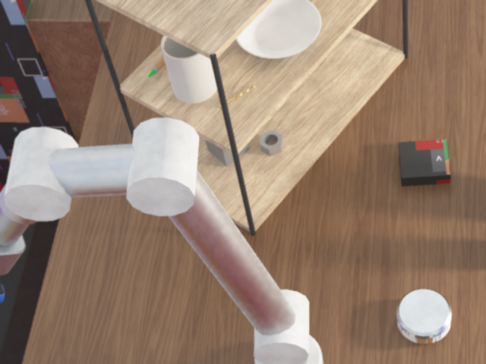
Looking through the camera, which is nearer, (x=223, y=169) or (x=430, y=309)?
(x=430, y=309)

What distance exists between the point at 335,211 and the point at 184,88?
355 millimetres

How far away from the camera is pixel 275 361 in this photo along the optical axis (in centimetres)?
162.7

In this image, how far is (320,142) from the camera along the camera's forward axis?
197.7cm

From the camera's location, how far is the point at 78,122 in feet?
9.65

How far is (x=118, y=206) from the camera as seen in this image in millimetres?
1968

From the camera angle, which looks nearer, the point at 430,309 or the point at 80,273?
the point at 430,309

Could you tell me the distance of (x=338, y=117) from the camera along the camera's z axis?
2.00m

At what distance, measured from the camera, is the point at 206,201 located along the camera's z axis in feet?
4.42

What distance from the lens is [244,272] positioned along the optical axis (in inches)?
57.52

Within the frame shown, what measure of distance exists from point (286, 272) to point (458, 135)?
405 millimetres

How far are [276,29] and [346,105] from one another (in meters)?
0.25

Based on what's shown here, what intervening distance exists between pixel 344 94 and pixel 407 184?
0.754 ft

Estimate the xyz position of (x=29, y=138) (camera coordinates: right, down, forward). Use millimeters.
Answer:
(-262, -54, 1357)

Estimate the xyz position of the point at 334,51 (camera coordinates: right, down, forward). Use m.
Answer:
(0.173, -0.247, 2.098)

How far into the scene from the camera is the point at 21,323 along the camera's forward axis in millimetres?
2730

